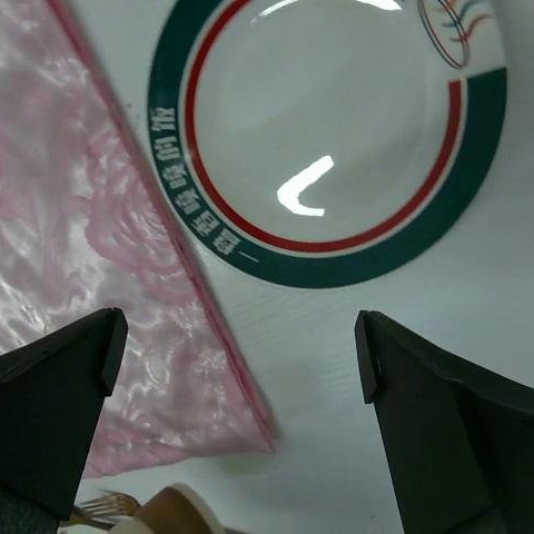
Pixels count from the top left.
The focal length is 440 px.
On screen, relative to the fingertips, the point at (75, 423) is lower.
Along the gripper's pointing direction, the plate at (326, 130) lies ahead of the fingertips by 0.141 m.
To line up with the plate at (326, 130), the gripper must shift right.
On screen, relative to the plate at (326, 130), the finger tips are lower.
